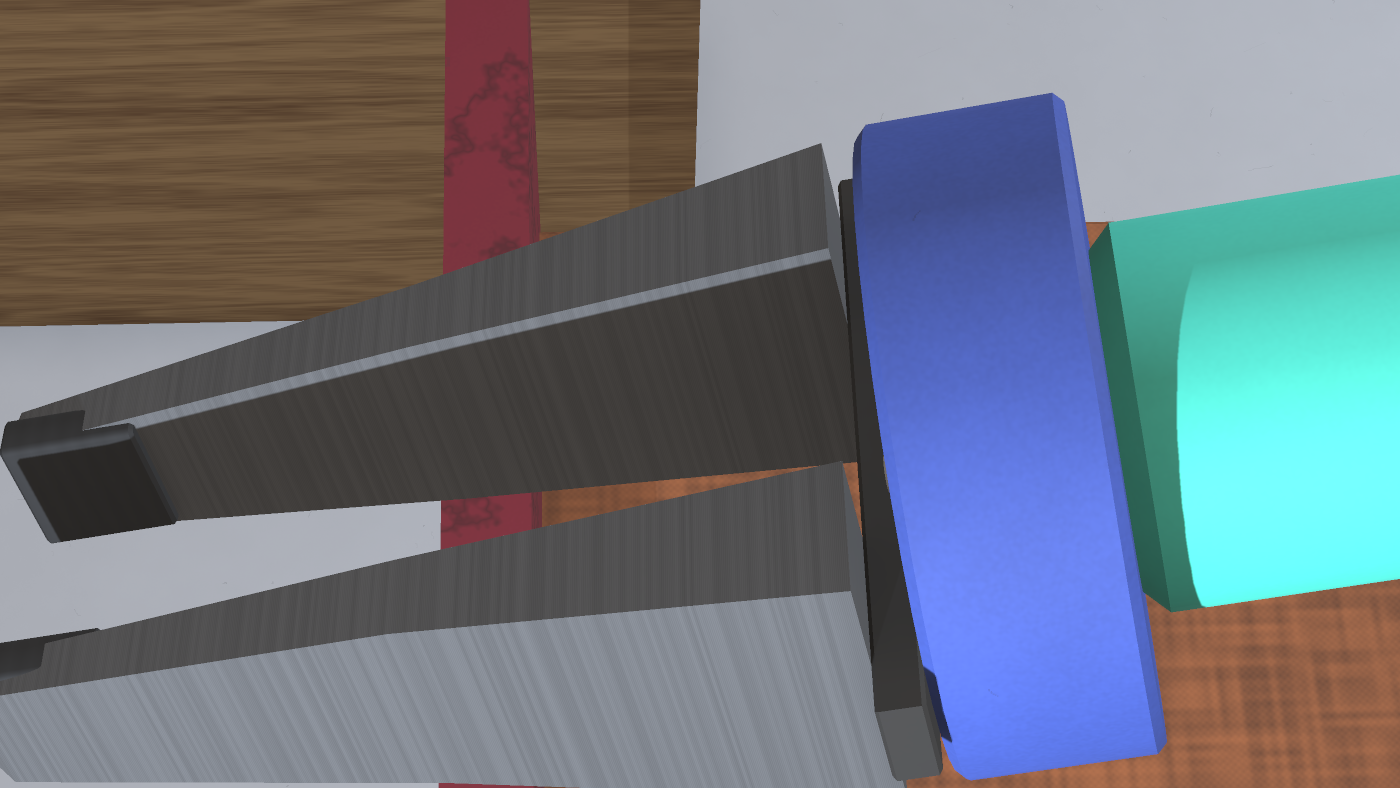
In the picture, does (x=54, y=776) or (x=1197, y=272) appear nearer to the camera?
(x=1197, y=272)

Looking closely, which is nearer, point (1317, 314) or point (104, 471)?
point (1317, 314)

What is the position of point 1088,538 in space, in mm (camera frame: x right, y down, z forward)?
(43, 16, 342)

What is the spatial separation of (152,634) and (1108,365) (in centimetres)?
12.0

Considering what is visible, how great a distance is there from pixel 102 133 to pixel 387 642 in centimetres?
131.5

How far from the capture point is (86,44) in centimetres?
156.8

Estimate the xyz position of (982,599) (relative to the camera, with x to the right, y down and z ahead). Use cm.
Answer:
(3.2, 2.3, 34.6)

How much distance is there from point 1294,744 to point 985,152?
445 mm

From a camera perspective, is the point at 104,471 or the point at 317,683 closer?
the point at 317,683

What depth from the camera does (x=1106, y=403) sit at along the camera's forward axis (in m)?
0.341

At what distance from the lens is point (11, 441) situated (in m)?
0.407

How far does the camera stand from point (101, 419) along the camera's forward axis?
1.331ft

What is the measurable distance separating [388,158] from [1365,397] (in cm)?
134.1

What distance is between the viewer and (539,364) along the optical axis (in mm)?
398

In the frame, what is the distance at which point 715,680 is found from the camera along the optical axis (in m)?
0.360

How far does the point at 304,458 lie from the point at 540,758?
6.0 centimetres

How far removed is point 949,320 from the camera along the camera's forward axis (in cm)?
34.5

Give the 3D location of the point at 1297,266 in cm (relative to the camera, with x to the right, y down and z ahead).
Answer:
(7.0, -1.5, 35.9)

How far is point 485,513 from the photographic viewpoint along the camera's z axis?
0.679m

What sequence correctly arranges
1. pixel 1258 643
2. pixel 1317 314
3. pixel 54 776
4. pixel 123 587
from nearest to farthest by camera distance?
pixel 1317 314 < pixel 54 776 < pixel 1258 643 < pixel 123 587

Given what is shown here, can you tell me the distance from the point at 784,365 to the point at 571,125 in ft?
4.120

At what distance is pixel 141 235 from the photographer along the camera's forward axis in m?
1.722

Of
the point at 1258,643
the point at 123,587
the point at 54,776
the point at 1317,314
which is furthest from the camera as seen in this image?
the point at 123,587
